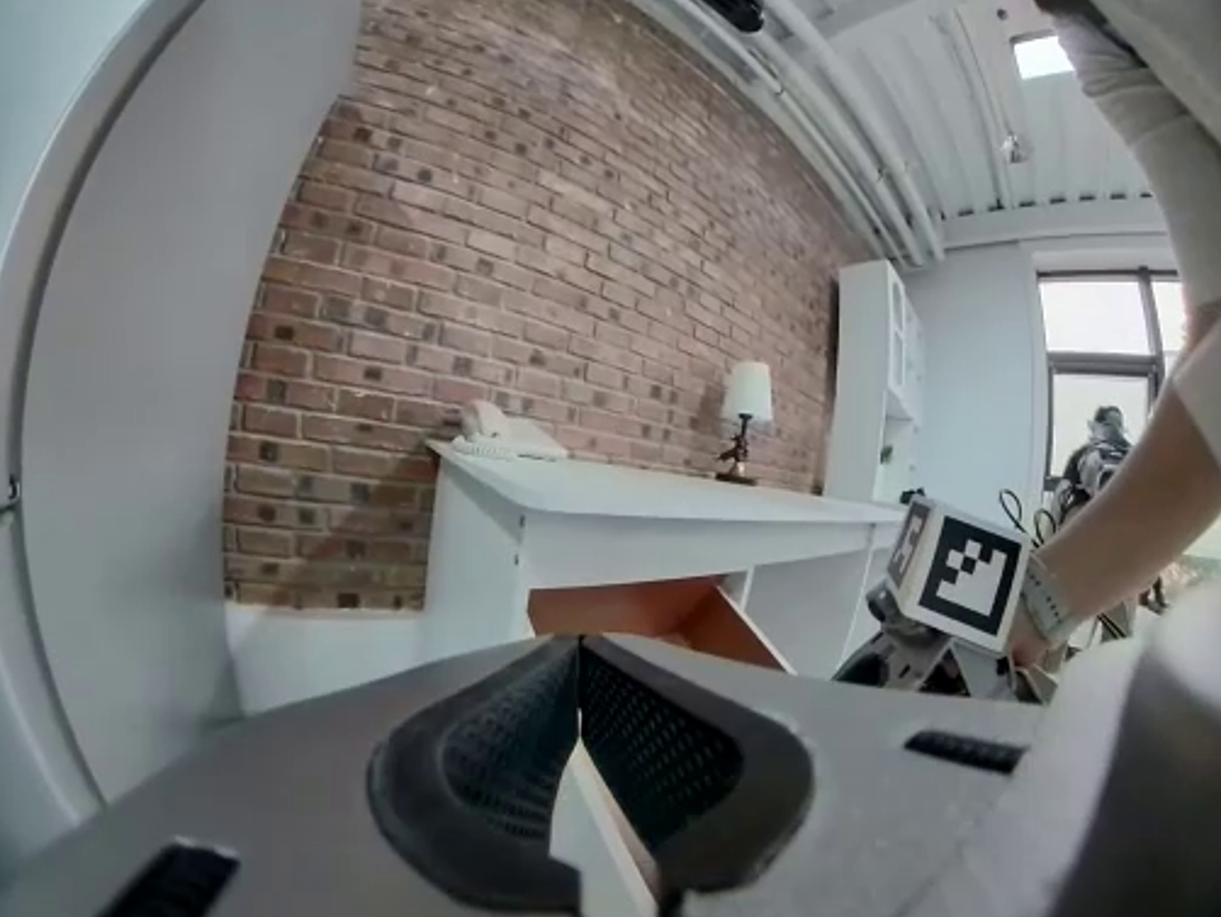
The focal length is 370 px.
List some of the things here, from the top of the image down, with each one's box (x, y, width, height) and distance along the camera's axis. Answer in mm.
1. white cabinet: [825, 260, 99, 243]; 1340 mm
2. white table lamp: [715, 360, 58, 124]; 1029 mm
3. white telephone: [452, 401, 117, 59]; 570 mm

